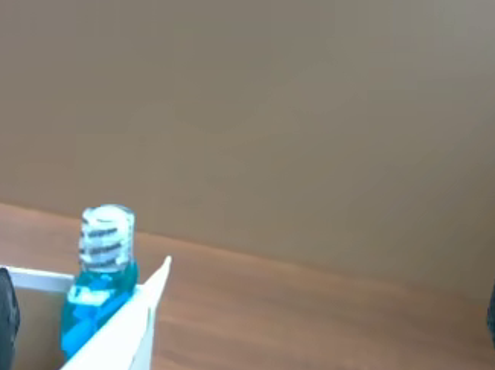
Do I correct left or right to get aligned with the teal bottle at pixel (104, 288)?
left
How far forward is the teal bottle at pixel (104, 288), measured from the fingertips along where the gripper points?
around 0.154 metres
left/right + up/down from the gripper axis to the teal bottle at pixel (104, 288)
left: 0.099 metres, down: 0.147 metres
